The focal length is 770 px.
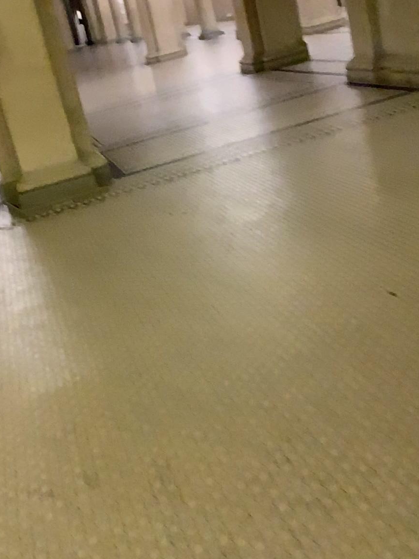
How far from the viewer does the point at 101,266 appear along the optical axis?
184 inches

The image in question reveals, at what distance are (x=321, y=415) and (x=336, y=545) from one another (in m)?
0.63

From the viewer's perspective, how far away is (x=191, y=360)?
129 inches

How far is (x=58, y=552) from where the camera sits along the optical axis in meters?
2.30

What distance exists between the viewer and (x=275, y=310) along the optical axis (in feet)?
11.7

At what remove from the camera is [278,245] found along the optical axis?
14.3ft

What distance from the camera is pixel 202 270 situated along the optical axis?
426cm

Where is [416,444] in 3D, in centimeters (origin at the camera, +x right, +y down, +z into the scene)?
(63, 50, 242)

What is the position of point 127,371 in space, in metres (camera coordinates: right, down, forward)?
(-0.35, 0.39, 3.31)

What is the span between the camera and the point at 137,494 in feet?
8.13

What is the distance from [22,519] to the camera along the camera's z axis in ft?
8.14

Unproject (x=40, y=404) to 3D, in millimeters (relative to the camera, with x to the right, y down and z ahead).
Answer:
(-702, 516, 3201)

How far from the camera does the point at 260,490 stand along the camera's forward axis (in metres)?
2.37
